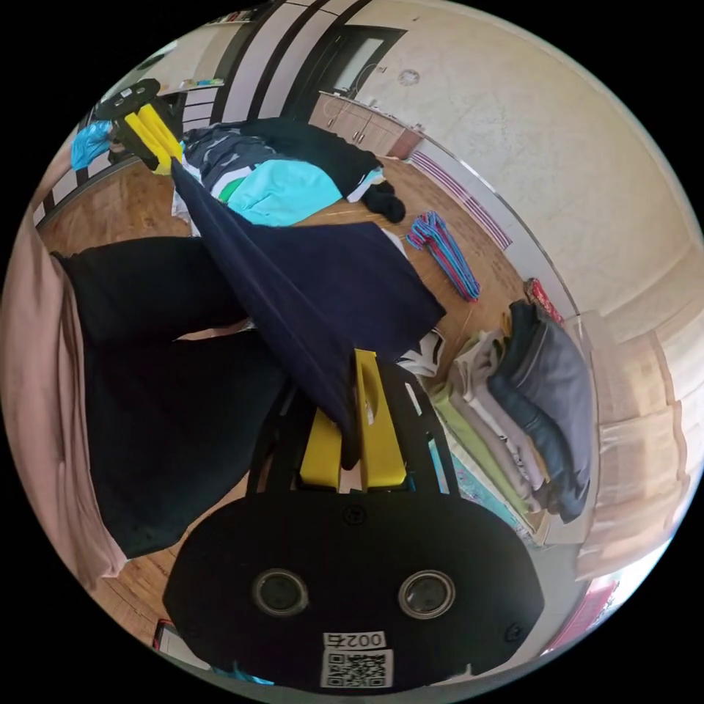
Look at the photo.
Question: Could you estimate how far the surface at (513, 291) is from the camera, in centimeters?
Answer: 123.6 cm

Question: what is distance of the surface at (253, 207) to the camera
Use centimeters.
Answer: 39.3 cm

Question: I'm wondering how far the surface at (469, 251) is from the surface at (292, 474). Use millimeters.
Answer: 1400 mm

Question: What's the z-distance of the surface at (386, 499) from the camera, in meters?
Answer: 0.048 m

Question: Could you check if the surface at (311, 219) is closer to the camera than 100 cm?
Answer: yes

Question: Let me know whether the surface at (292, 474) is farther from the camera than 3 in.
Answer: no

